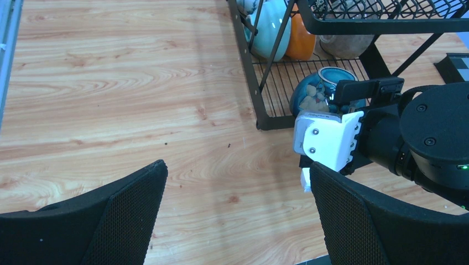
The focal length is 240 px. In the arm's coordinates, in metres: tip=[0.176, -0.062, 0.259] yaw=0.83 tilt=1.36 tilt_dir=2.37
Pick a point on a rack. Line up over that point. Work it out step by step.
Rack: pixel (276, 73)
Spot straight below the gripper: (214, 221)
Error right in the picture ≈ 0.114 m
Error up in the picture ≈ 0.309 m
Picture right, in the arm's axes = (cos(yaw), sin(yaw)) = (cos(0.83), sin(0.83)) = (0.675, 0.738)
Picture up, in the arm's axes = (-sin(yaw), cos(yaw)) = (-0.738, 0.675)
Move = error right × picture right + error up × picture up = 0.114 × (0.675, 0.738) + 0.309 × (-0.738, 0.675) = (-0.151, 0.293) m
Goal = tip + move = (0.176, -0.062) + (-0.151, 0.293) = (0.025, 0.231) m
Length of the move = √((-0.151)² + 0.293²) = 0.330 m
Already lined up (within 0.02 m)? 0.330 ≥ 0.02, so no
